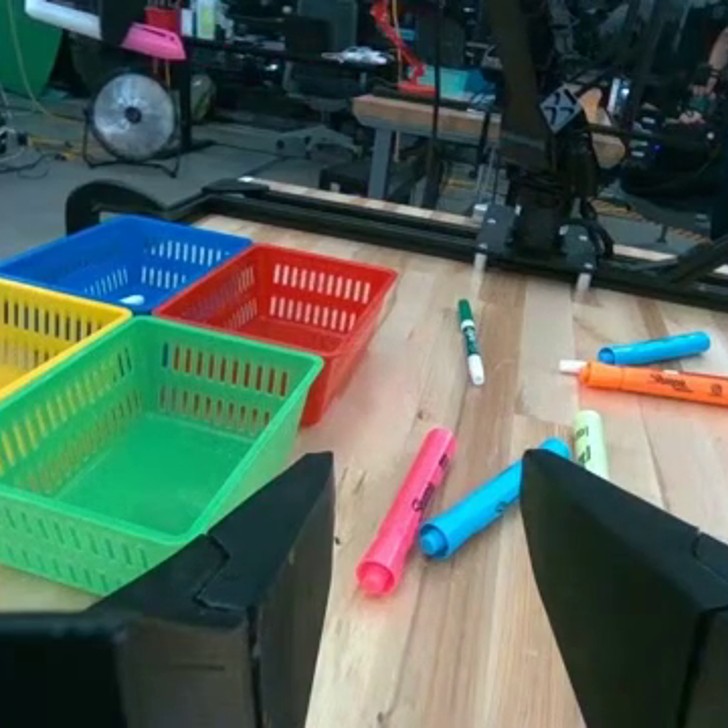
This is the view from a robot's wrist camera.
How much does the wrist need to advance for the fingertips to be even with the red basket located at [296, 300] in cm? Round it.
39 cm
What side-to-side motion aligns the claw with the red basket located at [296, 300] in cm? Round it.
7 cm left
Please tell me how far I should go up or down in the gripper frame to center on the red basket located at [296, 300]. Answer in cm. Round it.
7 cm down
